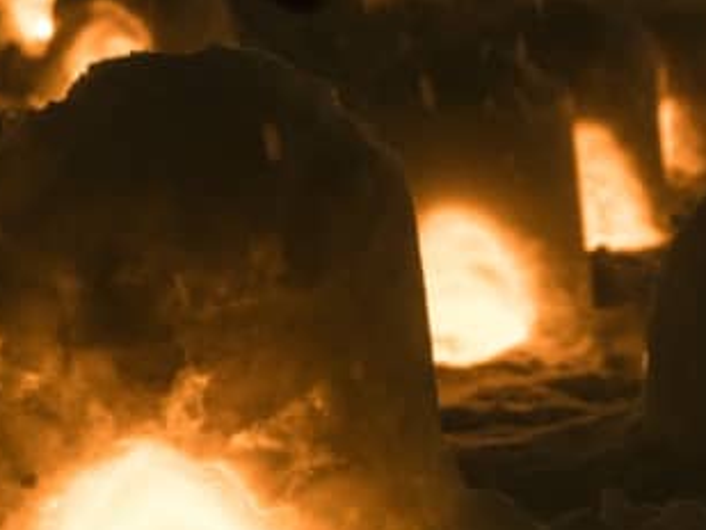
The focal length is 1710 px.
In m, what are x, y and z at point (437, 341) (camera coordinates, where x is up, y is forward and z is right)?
(-0.48, 10.82, 0.53)

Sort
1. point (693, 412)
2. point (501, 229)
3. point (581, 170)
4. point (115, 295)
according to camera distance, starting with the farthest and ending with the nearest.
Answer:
point (581, 170) > point (501, 229) > point (693, 412) > point (115, 295)

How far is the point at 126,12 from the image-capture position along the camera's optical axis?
14905 millimetres

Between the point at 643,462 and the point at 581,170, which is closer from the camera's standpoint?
the point at 643,462

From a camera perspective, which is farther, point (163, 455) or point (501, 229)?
point (501, 229)

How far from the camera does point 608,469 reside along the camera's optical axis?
25.5ft

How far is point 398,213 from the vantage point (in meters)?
4.33

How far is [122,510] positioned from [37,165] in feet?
2.78

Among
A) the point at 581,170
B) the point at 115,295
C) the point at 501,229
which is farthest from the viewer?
the point at 581,170

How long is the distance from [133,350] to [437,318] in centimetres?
683

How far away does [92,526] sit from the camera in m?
4.18

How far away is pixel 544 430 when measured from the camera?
28.7ft

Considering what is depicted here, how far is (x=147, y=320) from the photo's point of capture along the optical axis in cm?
398

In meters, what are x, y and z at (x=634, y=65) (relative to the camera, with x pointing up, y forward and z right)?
(1.58, 13.46, 2.21)

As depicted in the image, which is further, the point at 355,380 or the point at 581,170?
the point at 581,170

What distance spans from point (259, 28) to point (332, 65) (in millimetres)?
1131

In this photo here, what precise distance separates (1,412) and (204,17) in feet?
37.1

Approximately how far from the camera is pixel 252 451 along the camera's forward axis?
4.06m

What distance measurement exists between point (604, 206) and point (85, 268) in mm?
9553

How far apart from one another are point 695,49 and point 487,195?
565 centimetres

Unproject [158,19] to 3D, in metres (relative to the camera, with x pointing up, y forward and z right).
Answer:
(2.07, 14.85, -1.63)

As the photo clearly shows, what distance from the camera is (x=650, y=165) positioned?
1340 cm

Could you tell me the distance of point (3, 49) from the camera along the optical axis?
17.5 m
